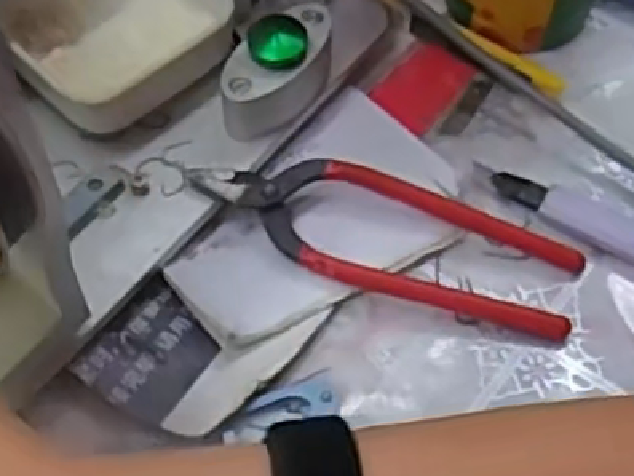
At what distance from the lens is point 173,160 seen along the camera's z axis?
385 mm

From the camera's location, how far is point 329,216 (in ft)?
1.273

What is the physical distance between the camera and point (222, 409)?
34.0 centimetres

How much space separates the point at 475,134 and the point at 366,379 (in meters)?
0.122

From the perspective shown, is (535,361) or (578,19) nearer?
(535,361)

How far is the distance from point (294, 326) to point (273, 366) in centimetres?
1.7

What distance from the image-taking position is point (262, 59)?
0.382 m

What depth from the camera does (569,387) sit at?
364mm

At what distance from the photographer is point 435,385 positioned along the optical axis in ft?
1.197

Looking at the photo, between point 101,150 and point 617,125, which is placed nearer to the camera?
point 101,150

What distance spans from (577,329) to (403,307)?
6.5 centimetres

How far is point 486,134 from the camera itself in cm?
42.3

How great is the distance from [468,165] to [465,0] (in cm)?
8.0

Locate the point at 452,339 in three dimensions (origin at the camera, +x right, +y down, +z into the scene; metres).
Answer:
(0.050, 0.038, 0.374)

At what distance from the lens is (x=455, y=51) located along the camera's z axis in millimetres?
442

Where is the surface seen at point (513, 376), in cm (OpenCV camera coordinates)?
(7.1, 5.0, 36.8)

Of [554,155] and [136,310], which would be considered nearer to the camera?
[136,310]

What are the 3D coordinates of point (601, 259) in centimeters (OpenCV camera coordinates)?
(10.9, 0.8, 39.1)

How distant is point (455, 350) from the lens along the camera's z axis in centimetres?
37.2

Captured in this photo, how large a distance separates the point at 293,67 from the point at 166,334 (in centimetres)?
11.2

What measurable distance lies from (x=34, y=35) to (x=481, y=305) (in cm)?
20.8
